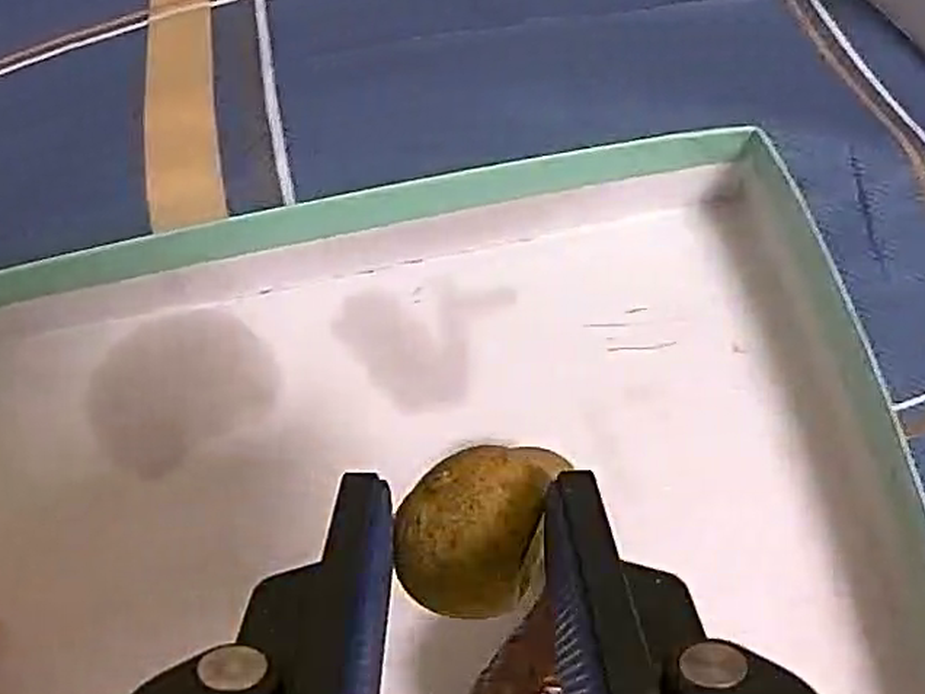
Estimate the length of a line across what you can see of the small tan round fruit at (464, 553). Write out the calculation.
Real size ≈ 2.5 cm
Opposite edges: (449, 616), (492, 445)
Size in pixels = √((492 - 449)² + (616 - 445)²) = 176 px
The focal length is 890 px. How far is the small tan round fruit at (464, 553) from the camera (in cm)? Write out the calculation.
Distance = focal length · real size / size in pixels = 890 · 2.5 / 176 = 12.6 cm
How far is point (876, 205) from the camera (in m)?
0.25
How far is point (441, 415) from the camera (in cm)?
23.2
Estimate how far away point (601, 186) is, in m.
0.25
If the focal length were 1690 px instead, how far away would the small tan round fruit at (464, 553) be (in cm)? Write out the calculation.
Distance = focal length · real size / size in pixels = 1690 · 2.5 / 176 = 24.0 cm
